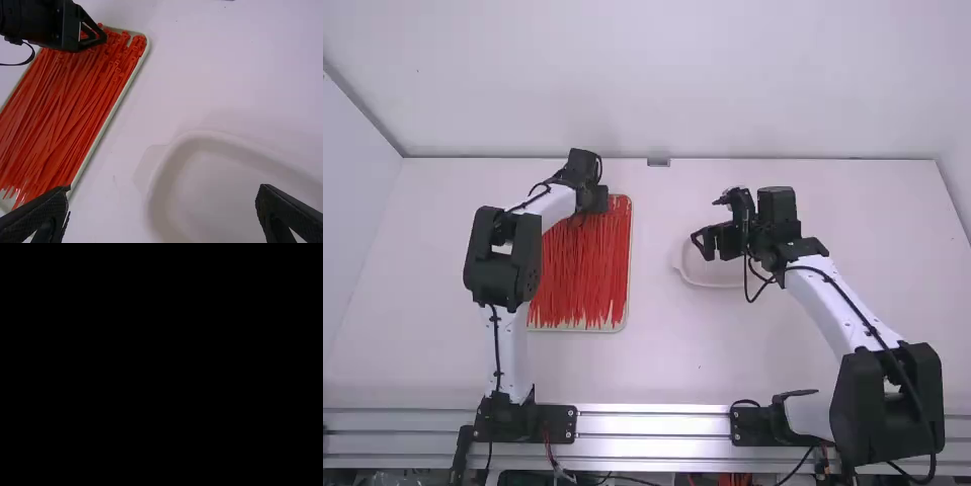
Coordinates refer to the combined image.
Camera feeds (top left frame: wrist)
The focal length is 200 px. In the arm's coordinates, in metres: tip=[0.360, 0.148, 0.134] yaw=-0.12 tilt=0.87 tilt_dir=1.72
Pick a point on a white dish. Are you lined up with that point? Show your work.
White dish: pixel (227, 144)
Spot straight below the gripper: (206, 199)
Error right in the image: about 0.032 m
Error up in the image: about 0.059 m
Image right, in the arm's axes = (cos(yaw), sin(yaw)) = (cos(-0.12), sin(-0.12)) = (0.993, -0.120)
Image up, in the arm's axes = (-sin(yaw), cos(yaw)) = (0.120, 0.993)
Move = error right * image right + error up * image up = 0.032 * (0.993, -0.120) + 0.059 * (0.120, 0.993) = (0.039, 0.055) m
Goal = tip + move = (0.360, 0.148) + (0.039, 0.055) = (0.399, 0.203) m
Length of the move = sqrt(0.039^2 + 0.055^2) = 0.067 m
Lined up (within 0.02 m)? 0.067 >= 0.02, so no
